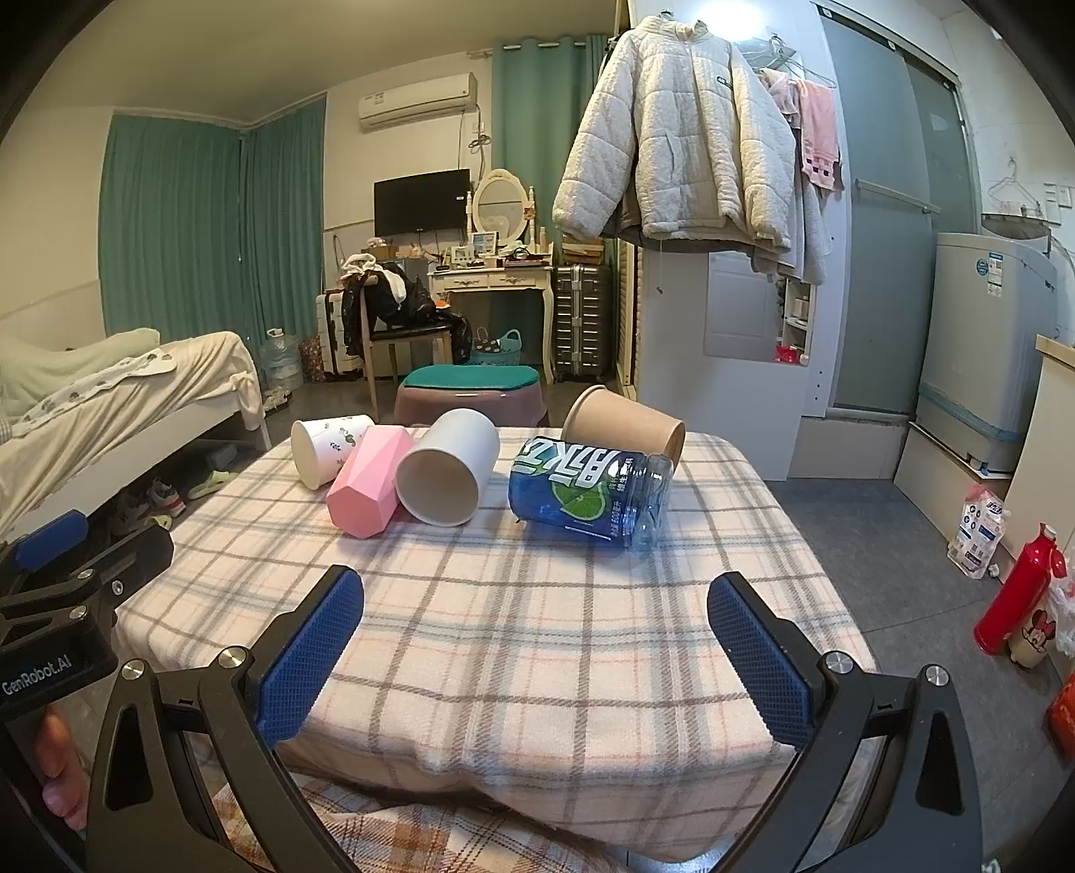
> Please compare the jacket near (689, 174) and the plain white cup near (442, 477) and say which is nearer to the camera. Answer in a sentence.
The plain white cup is closest.
> What gripper opening do I need for the plain white cup near (442, 477)? Tell me briefly.
Maybe 63 mm.
